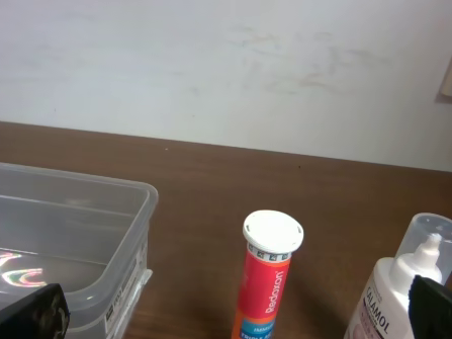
<question>How much up-down offset separates the white bottle from the TCP's approach line in the tool frame? In cm, please.</question>
<answer>down 11.5</answer>
<question>Gripper needs to go left or right to reach the white bottle?</question>
<answer>right</answer>
<question>In the direction the gripper is pointing, how far off is the white bottle? In cm, please.</question>
<answer>8.4</answer>
